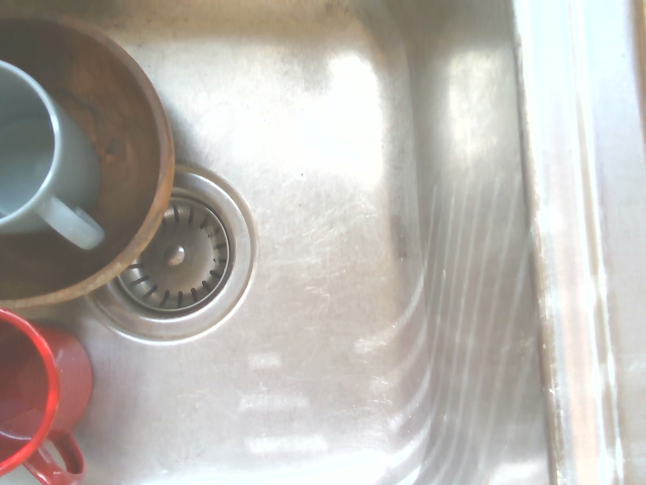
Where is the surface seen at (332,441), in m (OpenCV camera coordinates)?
(0.005, 0.133, 0.399)

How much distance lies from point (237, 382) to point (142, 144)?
16.3cm

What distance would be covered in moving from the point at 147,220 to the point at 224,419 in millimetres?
141

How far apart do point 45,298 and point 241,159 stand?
0.147m

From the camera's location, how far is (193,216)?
1.339ft

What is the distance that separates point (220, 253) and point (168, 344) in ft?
0.222

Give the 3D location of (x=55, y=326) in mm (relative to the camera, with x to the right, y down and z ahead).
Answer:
(-175, 59, 402)

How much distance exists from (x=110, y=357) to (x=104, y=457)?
6.3 cm

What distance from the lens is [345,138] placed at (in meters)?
0.409

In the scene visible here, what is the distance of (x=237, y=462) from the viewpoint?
396 millimetres

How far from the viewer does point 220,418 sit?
1.304ft

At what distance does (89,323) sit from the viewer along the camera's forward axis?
15.69 inches

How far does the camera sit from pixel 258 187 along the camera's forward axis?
0.407 m

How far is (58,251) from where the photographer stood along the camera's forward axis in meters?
0.383

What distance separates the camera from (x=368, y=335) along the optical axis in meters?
0.404

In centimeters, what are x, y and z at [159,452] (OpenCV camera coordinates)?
(-10.5, 13.8, 39.6)

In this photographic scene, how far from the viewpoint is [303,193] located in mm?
408

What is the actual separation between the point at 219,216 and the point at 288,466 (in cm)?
16.8
